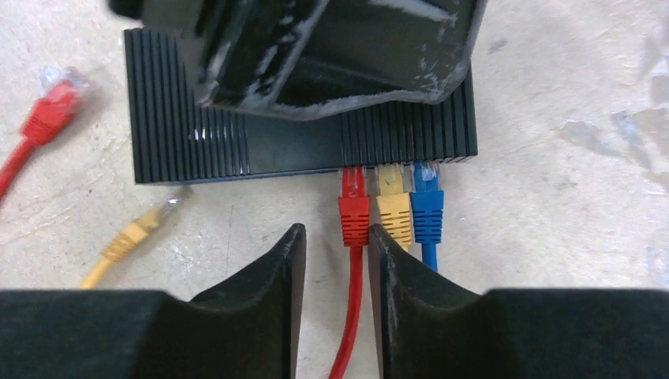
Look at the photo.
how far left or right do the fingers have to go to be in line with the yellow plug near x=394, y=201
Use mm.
Right 25 mm
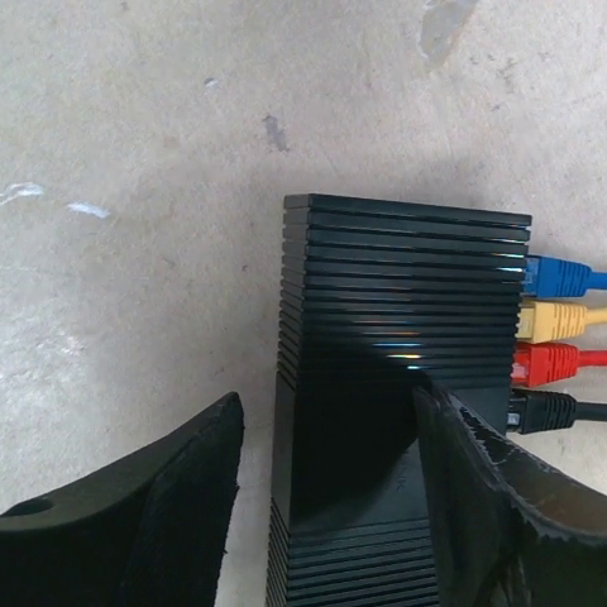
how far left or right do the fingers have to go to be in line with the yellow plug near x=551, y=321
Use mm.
Right 67 mm
